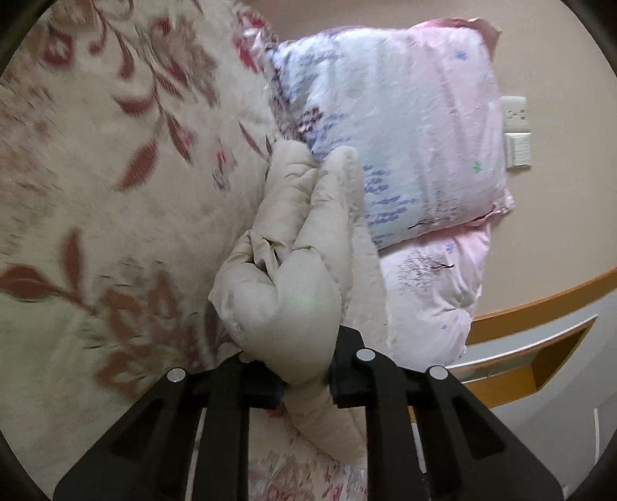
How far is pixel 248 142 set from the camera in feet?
0.669

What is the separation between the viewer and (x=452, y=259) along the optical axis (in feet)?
1.438

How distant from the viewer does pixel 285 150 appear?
0.750ft

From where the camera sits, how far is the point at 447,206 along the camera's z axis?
1.188ft

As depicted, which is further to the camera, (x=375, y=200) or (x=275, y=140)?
(x=375, y=200)

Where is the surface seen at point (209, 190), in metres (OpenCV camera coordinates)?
(-0.066, -0.042, 0.149)

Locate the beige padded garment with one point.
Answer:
[293, 269]

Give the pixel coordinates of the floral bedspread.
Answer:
(96, 173)

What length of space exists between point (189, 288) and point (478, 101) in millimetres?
471

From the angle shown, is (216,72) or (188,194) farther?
(216,72)

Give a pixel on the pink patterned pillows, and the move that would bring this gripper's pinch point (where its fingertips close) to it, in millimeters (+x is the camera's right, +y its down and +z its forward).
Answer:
[405,135], offset (145, -206, 169)

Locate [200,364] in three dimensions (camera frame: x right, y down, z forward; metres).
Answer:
(-0.061, 0.065, 0.115)

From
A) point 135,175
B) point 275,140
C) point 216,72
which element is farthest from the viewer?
point 275,140

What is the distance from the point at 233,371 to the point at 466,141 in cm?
42.8

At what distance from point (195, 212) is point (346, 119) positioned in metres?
0.260

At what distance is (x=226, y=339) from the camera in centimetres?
14.0

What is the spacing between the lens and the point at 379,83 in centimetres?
26.3

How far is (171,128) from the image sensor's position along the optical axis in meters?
0.116

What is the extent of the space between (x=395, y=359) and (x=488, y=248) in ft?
1.161

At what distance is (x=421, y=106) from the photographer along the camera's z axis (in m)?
0.275
